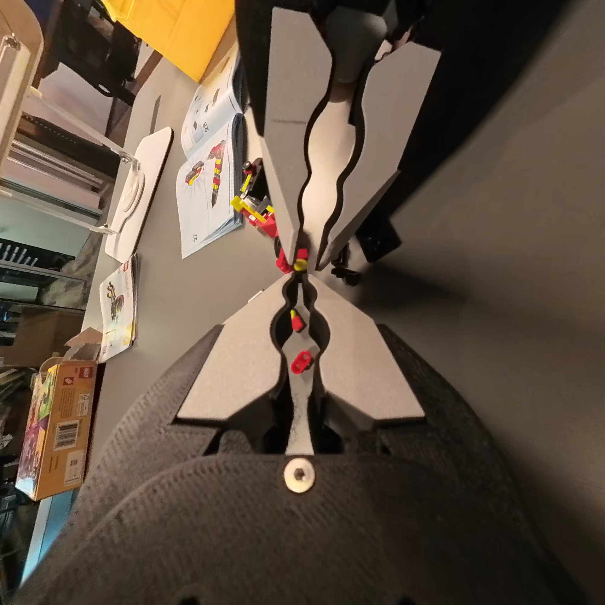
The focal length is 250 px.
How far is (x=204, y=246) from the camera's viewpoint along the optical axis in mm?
266

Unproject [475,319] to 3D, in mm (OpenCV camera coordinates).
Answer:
(76, 7, 111)

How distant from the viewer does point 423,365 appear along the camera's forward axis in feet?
0.26

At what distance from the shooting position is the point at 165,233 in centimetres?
33.5

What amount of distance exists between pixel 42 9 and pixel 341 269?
2.59 meters

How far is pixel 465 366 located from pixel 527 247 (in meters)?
0.06

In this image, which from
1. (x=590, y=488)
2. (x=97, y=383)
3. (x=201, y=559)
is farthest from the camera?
(x=97, y=383)

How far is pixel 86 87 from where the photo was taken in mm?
3786

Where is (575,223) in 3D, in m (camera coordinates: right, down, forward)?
(0.105, -0.031, 0.098)

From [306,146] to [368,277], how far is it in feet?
0.24

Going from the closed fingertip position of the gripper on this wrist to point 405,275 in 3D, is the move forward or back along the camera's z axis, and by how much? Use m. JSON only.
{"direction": "back", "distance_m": 0.018}

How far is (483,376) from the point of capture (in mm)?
106

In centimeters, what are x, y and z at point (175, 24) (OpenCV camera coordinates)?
(-15.6, -34.2, 31.2)

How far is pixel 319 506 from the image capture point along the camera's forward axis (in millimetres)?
46

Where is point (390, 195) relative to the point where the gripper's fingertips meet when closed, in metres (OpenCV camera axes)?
(0.051, -0.047, -0.004)

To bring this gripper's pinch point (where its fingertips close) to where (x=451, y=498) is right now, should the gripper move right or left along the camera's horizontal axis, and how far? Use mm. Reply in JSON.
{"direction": "right", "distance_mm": 27}

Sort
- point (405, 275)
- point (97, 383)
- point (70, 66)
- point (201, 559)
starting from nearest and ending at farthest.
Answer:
point (201, 559) → point (405, 275) → point (97, 383) → point (70, 66)

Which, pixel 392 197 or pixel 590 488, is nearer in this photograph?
pixel 590 488

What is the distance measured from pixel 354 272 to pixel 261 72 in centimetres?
10.0

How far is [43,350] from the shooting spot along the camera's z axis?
80.44 inches

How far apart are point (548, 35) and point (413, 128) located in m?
0.08

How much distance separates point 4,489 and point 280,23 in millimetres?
4609

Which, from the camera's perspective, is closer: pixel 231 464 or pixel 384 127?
pixel 231 464

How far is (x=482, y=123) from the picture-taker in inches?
4.93

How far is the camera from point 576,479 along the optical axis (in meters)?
0.09

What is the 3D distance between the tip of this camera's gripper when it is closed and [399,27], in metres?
0.11

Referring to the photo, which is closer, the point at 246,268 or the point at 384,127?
the point at 384,127
